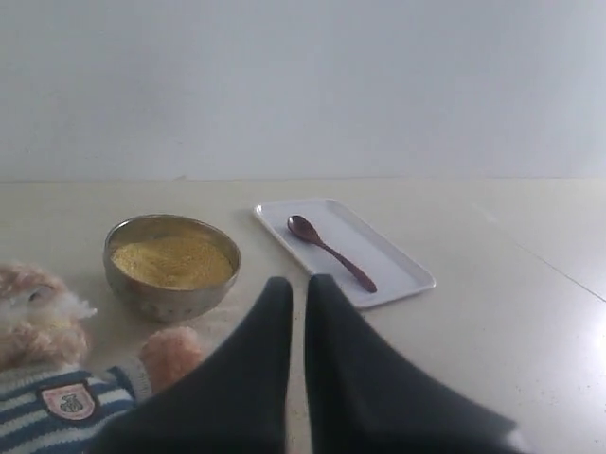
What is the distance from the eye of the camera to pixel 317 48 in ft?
2.520

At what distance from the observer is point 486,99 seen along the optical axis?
3.451ft

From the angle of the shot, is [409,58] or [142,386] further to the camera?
[409,58]

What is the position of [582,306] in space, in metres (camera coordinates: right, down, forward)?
(0.448, 0.161, 0.750)

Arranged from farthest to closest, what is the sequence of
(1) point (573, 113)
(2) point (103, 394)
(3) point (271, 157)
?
(1) point (573, 113) → (3) point (271, 157) → (2) point (103, 394)

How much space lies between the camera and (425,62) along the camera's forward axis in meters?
0.905

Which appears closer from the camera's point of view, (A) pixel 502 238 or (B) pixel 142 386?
(B) pixel 142 386

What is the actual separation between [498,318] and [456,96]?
1.729 ft

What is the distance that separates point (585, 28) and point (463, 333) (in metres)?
0.876

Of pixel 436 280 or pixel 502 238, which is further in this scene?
pixel 502 238

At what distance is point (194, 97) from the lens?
0.707 m

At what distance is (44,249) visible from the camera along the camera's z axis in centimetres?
53.4

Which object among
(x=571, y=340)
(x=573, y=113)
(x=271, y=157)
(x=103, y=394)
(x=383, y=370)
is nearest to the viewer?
(x=383, y=370)

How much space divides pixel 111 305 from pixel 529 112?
1.074m

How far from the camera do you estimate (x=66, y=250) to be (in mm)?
542

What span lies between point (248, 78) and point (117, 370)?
513 mm

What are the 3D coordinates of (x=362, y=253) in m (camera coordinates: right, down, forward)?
(0.094, 0.074, 0.719)

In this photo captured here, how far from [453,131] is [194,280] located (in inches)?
30.51

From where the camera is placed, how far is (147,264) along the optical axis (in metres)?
0.499

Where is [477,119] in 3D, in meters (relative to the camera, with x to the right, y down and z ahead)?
(0.406, -0.199, 1.080)

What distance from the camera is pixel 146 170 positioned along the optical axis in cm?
73.4

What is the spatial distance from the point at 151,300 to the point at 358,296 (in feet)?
0.914

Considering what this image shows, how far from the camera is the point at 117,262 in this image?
474mm
